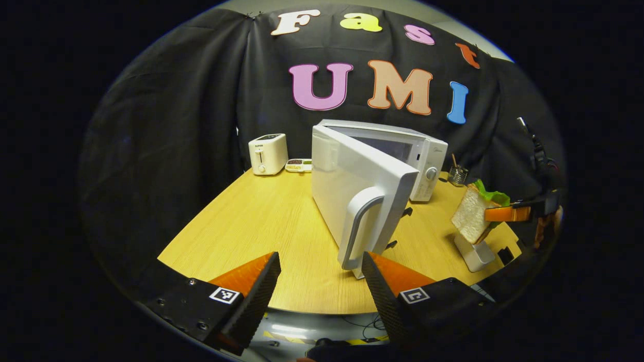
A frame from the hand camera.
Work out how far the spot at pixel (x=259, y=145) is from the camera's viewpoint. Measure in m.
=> About 0.580 metres
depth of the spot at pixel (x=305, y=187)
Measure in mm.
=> About 568 millimetres
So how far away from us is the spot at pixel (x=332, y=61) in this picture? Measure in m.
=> About 0.581 metres
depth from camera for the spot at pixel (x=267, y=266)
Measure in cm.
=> About 10.9 centimetres
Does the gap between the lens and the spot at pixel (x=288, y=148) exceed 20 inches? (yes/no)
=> Yes
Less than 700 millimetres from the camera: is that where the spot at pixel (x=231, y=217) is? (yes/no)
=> Yes
